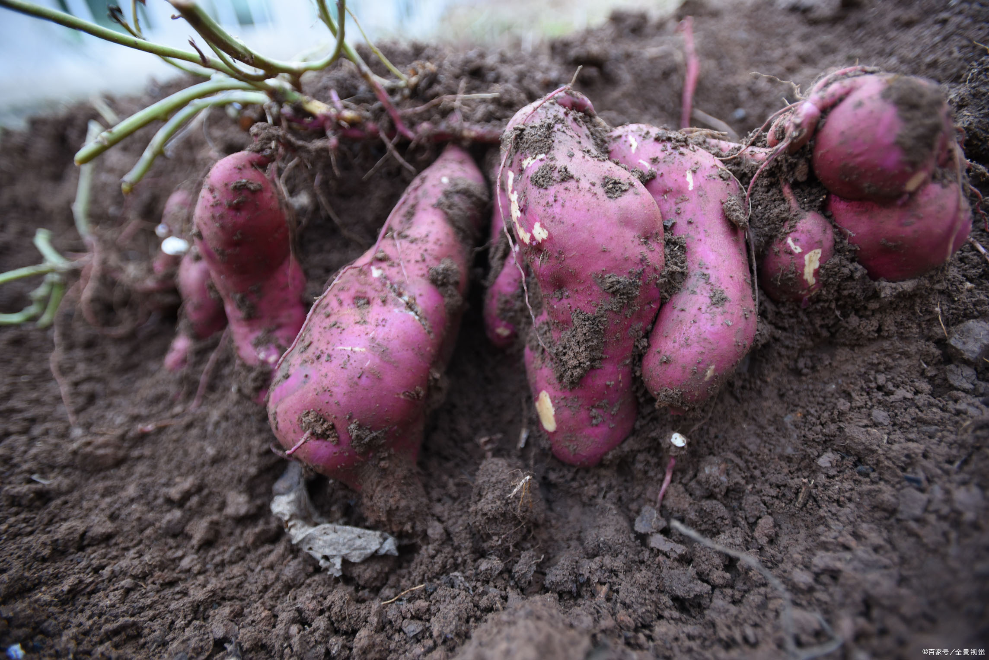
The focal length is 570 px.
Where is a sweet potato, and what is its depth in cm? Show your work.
Location: (384, 339)
Endpoints: (321, 472), (464, 151)
Apparent size = √((464 - 321)² + (472 - 151)²) = 351 px
Actual size ≈ 15.9 cm
Distance from the camera = focal length · actual size / apparent size = 570 · 15.9 / 351 = 25.8 cm
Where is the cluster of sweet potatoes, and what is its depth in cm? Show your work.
Location: (565, 269)
Endpoints: (173, 364), (956, 174)
Apparent size = √((956 - 173)² + (364 - 174)²) = 806 px
Actual size ≈ 34.5 cm
Distance from the camera = focal length · actual size / apparent size = 570 · 34.5 / 806 = 24.4 cm
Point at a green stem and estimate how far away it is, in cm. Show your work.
Location: (154, 115)
Endpoints: (75, 154), (257, 85)
Apparent size = √((257 - 75)² + (154 - 85)²) = 195 px
Actual size ≈ 9.4 cm
Distance from the camera = focal length · actual size / apparent size = 570 · 9.4 / 195 = 27.5 cm
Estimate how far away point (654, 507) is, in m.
0.242
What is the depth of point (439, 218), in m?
0.289
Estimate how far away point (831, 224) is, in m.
0.232
